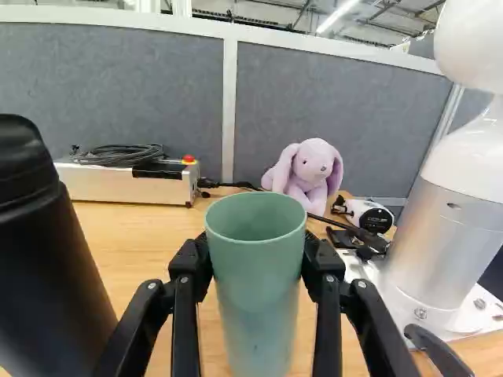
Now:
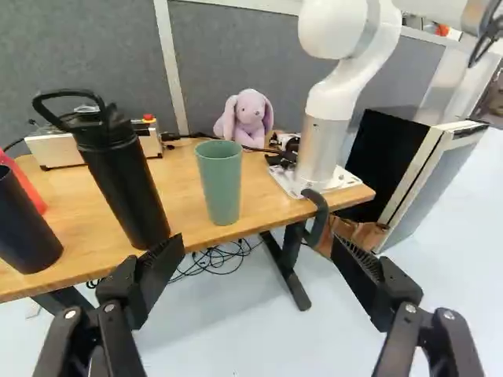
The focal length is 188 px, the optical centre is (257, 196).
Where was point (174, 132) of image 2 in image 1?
[213, 178]
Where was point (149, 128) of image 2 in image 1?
[183, 171]
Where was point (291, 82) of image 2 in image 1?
[366, 138]
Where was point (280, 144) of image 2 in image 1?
[350, 213]
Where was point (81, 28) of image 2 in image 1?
[146, 63]
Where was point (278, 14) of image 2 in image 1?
[362, 62]
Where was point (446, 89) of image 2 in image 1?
out of view
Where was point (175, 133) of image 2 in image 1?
[215, 180]
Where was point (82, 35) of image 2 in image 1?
[145, 70]
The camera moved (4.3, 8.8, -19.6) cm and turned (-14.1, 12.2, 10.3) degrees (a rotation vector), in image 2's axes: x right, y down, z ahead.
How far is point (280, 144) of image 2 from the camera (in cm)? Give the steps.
Match in image 1: (350, 213)
Lens distortion: small
With the camera's turn undone = (350, 213) rotated by (14.1, -12.2, -10.3) degrees = (303, 154)
Parallax in x = 303 − 280 = 23 px
Pixels from centre = 303 − 257 = 46 px
Depth = (focal length × move right − pixels from centre × move ahead) / parallax = (188 × 4.3 − 46 × (-19.6)) / 23 = (808.4 − (-901.6)) / 23 = 1710 / 23 = 74.3 cm
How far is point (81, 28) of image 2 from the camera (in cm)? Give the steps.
Match in image 1: (146, 63)
Lens distortion: too large to triangulate
Depth by eye ≈ 55.8 cm
